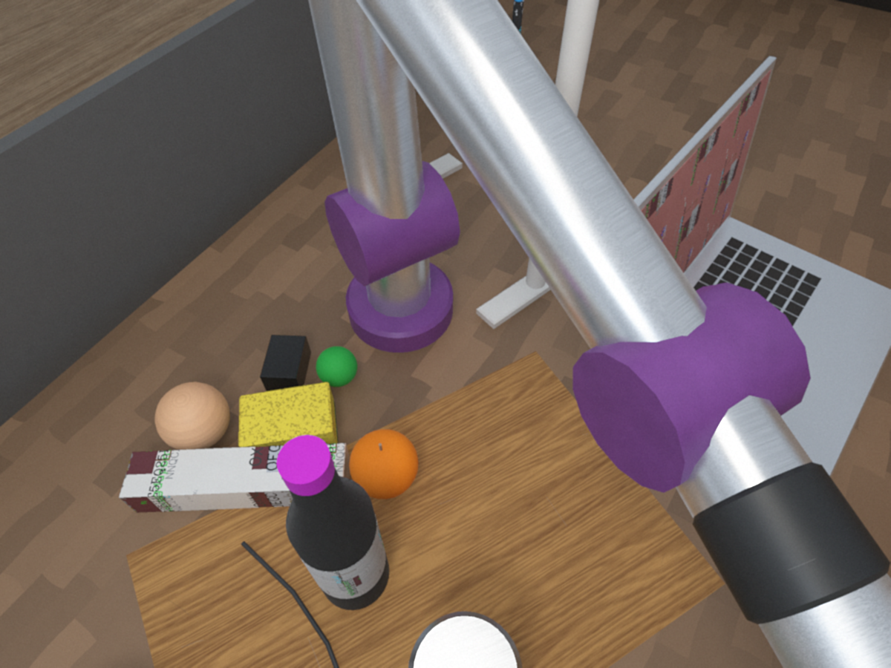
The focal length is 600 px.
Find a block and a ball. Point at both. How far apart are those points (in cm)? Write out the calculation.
Block: at (285, 362), depth ≈ 62.0 cm
Ball: at (192, 416), depth ≈ 55.1 cm
Difference across the image ≈ 8.1 cm
Depth difference = 62.0 - 55.1 = 6.9 cm
Straight-line distance = √(difference across the image² + depth difference²) = √(8.1² + 6.9²) = 10.6 cm
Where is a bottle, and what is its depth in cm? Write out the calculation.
Position in the image: (333, 525)
Edge pixels: (287, 534), (373, 510)
Span in the image = √((373 - 287)² + (534 - 510)²) = 89 px
True span ≈ 5.8 cm
Distance = focal length × true span / span in the image = 600 × 5.8 / 89 = 39.1 cm
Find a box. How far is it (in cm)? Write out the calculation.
Position in the image: (211, 479)
Edge pixels: (203, 449), (206, 509)
Span in the image = √((206 - 203)² + (509 - 449)²) = 60 px
True span ≈ 5.4 cm
Distance = focal length × true span / span in the image = 600 × 5.4 / 60 = 54.0 cm
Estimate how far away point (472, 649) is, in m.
0.390
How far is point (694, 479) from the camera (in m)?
0.327
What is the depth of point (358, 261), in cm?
56.4
